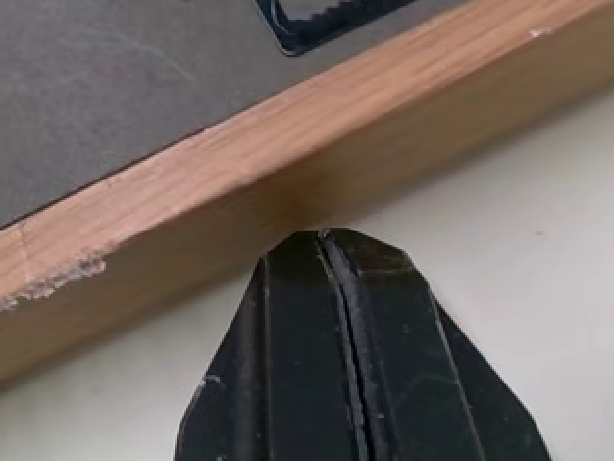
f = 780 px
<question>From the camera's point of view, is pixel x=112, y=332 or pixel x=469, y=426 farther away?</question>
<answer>pixel x=112, y=332</answer>
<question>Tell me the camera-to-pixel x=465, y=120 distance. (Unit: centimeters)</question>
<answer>approx. 9.8 cm</answer>
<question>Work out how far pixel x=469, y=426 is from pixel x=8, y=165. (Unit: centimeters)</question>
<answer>approx. 6.3 cm</answer>
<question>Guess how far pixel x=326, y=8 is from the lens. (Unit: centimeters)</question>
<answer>approx. 9.7 cm</answer>
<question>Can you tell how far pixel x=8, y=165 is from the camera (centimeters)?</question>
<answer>approx. 9.4 cm</answer>
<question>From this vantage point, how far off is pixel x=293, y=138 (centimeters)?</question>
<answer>approx. 8.9 cm</answer>
